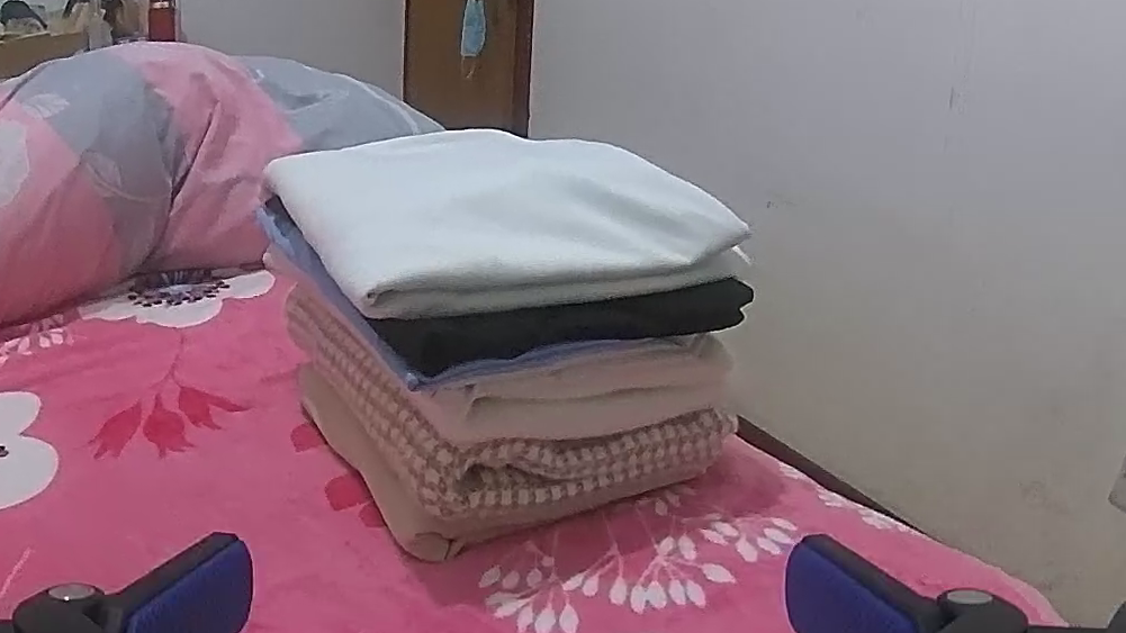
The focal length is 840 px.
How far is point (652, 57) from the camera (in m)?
1.693
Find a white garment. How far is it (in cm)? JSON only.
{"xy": [478, 220], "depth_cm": 43.1}
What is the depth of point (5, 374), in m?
0.662
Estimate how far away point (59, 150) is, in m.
0.743
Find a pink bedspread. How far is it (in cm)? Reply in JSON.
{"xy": [84, 444], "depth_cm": 58.2}
